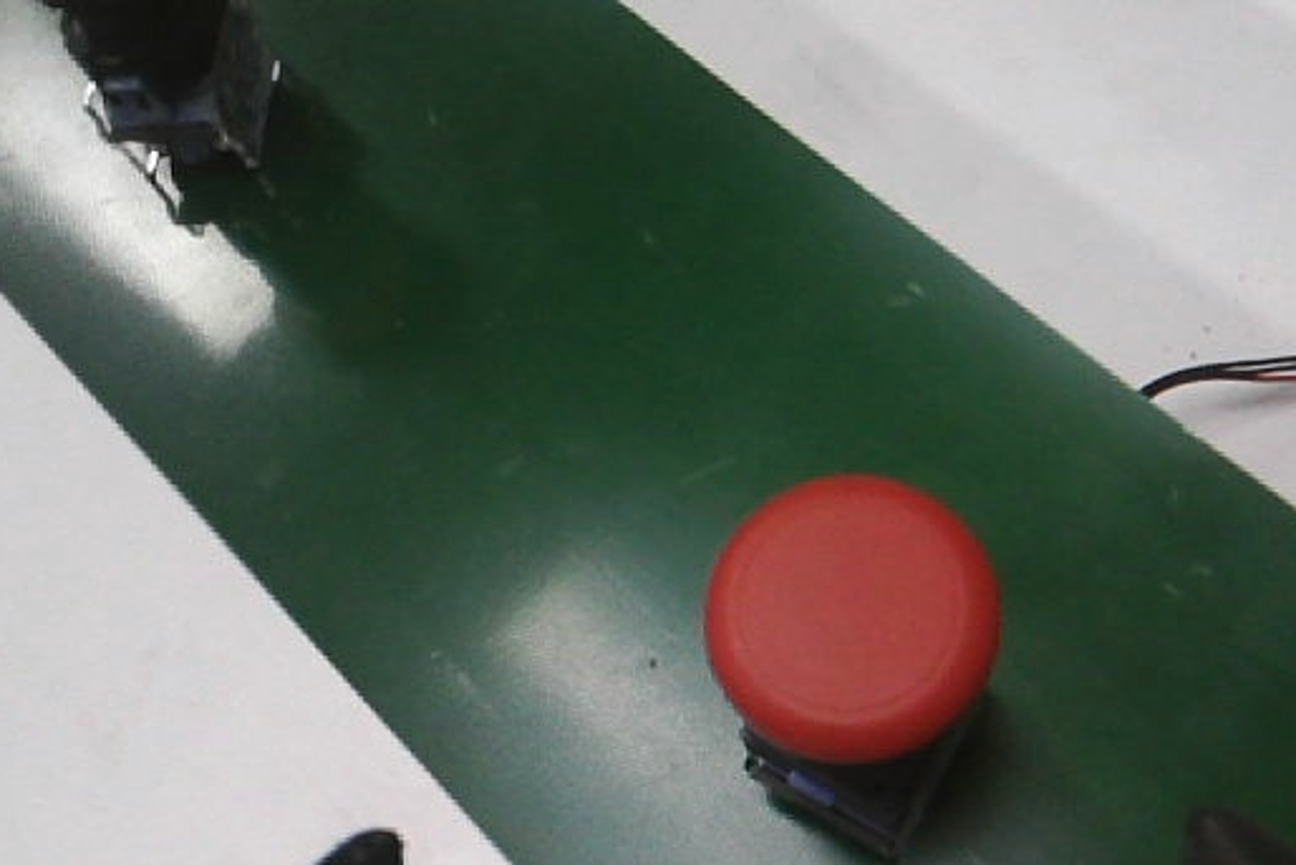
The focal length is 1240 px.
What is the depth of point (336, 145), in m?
0.29
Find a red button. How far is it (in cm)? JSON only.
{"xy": [853, 603], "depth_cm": 16.9}
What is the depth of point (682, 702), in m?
0.23
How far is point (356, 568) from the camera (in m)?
0.25
